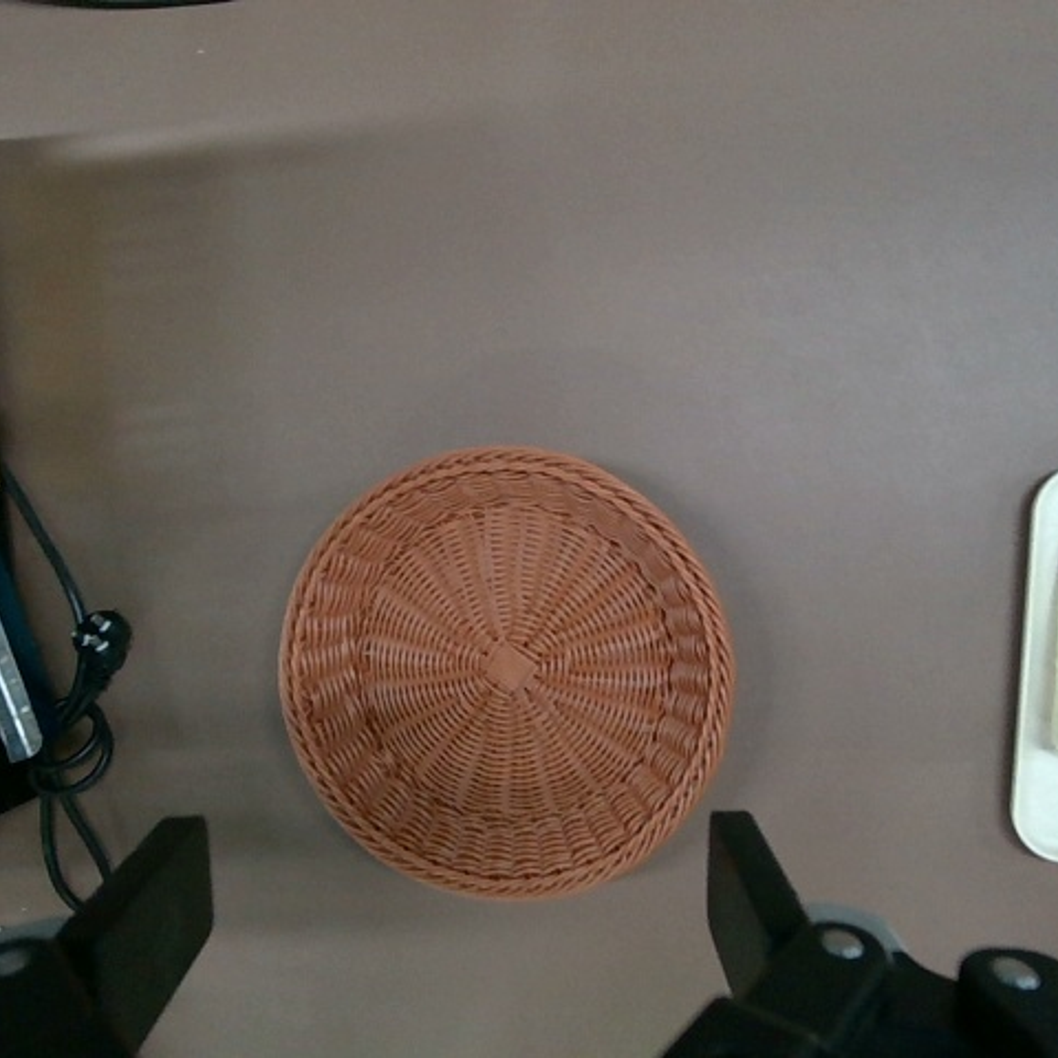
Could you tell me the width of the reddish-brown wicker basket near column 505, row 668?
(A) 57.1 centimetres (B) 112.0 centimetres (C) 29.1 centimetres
(C) 29.1 centimetres

